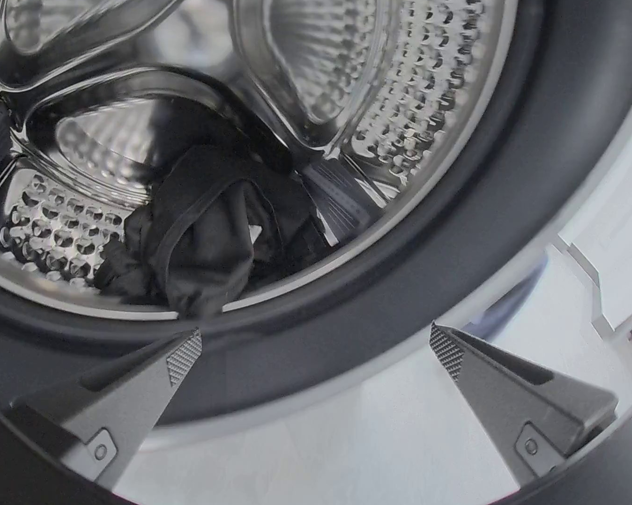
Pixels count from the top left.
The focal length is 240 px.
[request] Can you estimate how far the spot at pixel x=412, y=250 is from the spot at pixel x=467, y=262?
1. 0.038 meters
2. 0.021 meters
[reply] 1. 0.038 meters
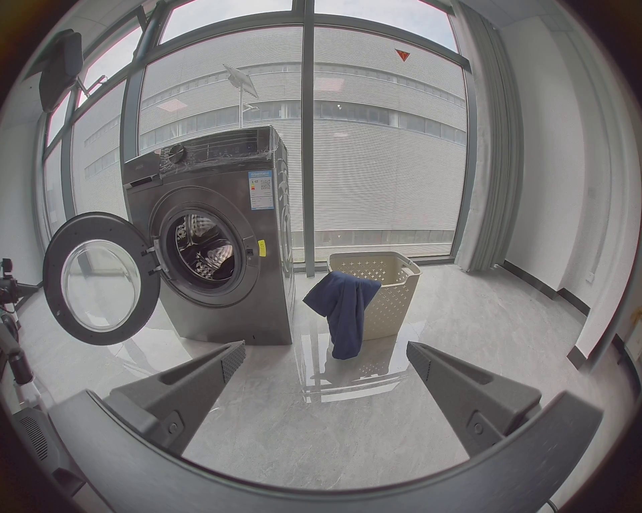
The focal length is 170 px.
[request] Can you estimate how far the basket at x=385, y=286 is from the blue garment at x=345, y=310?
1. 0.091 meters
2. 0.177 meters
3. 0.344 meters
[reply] 2. 0.177 meters
